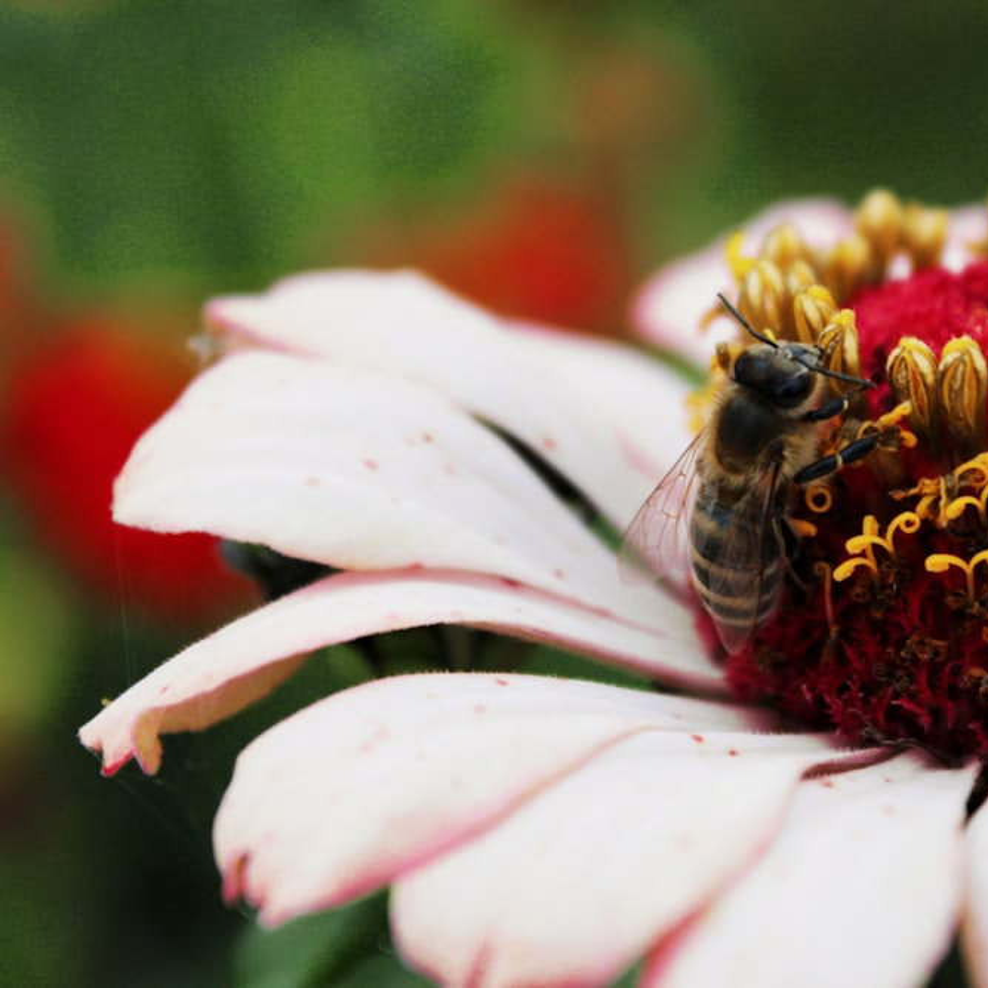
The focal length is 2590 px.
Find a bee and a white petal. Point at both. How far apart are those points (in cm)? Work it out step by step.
Bee: at (744, 485), depth: about 10.8 cm
White petal: at (360, 615), depth: about 9.8 cm
Difference in the image plane: about 1.5 cm
Depth difference = 10.8 - 9.8 = 1.0 cm
Distance = sqrt(difference in the image plane^2 + depth difference^2) = sqrt(1.5^2 + 1.0^2) = 1.8 cm
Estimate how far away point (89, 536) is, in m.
0.133
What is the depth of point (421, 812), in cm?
8.8
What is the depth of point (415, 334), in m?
0.125
